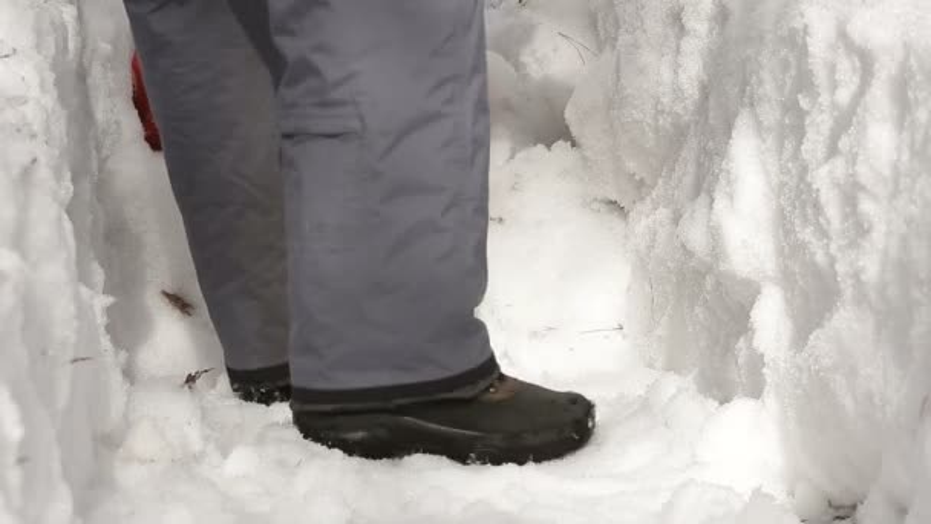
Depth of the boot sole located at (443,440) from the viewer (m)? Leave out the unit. 1.542
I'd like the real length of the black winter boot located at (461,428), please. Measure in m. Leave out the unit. 0.292
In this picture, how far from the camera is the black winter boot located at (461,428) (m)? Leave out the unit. 1.537
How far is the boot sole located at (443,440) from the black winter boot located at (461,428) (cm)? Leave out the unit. 2.3
